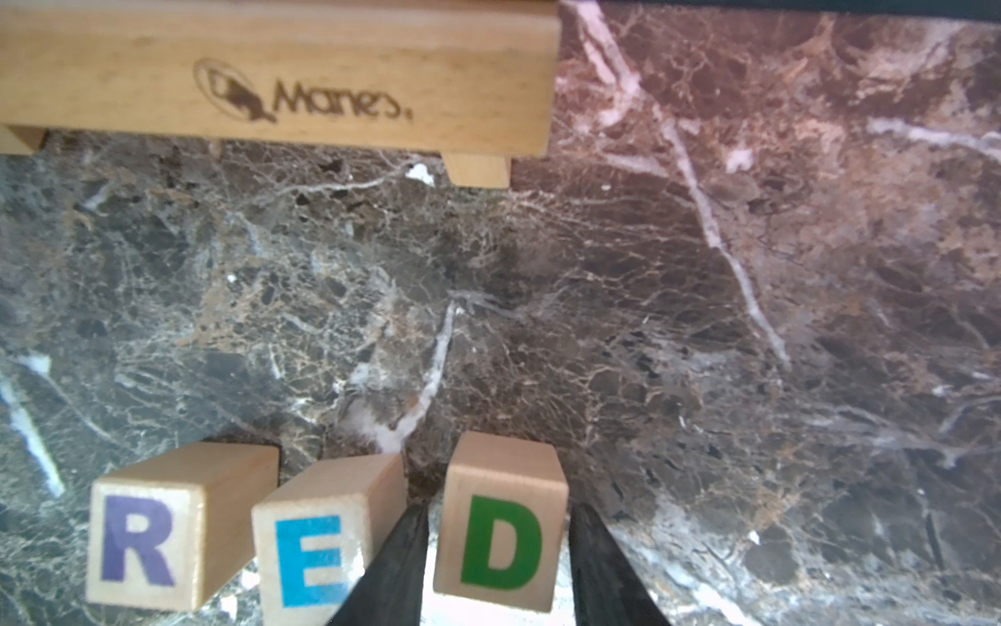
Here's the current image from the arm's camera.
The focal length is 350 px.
width of the green letter @ (488, 509) in scene - 2 cm
more remote of the wooden stand @ (429, 74) and the green letter @ (488, 509) - The green letter
